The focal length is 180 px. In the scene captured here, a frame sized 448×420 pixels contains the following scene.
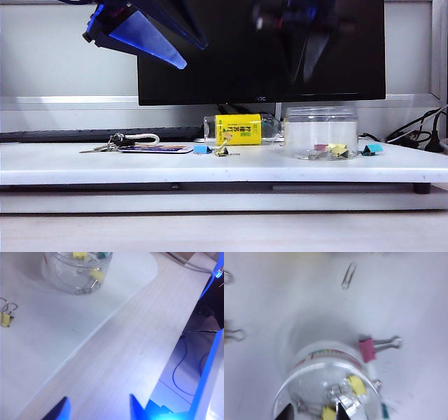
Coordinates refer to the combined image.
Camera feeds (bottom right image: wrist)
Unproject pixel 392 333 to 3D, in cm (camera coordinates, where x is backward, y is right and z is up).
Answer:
(-21.2, 6.6, 0.2)

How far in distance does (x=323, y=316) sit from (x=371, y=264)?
0.077m

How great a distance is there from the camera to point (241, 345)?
0.206 metres

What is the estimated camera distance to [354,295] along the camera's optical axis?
20.1 centimetres

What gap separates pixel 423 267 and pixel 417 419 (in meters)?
0.190

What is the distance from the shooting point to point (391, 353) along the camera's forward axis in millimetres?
217

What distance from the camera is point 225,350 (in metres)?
0.206

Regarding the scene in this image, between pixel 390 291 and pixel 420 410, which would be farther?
pixel 420 410

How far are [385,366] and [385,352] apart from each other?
0.059 ft

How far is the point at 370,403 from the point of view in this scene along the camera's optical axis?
228mm

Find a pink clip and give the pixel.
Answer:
(368,351)

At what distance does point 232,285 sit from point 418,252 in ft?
0.669

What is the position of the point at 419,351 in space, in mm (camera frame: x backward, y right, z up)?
(-218, 102, -19)

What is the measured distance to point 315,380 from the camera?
219 mm

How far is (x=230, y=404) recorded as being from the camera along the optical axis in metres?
0.220

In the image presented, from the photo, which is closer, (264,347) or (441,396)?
(264,347)

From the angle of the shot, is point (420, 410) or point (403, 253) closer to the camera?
point (403, 253)

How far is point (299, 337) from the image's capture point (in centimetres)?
20.7
